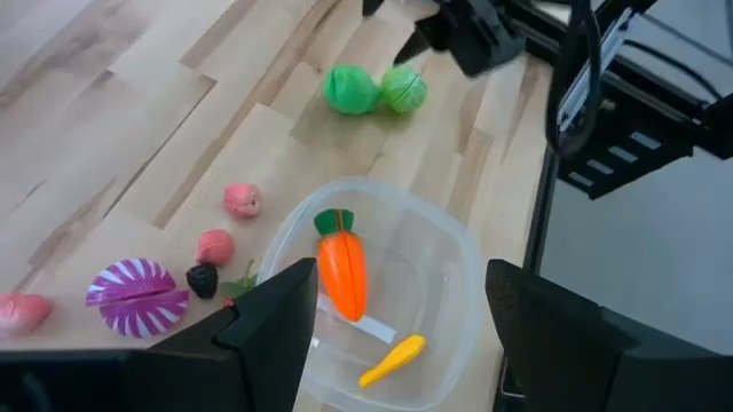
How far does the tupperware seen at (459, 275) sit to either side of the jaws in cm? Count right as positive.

7.6

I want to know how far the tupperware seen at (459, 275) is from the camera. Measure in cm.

36.0

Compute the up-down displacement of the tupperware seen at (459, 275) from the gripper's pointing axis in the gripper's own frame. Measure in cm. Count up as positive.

-12.8

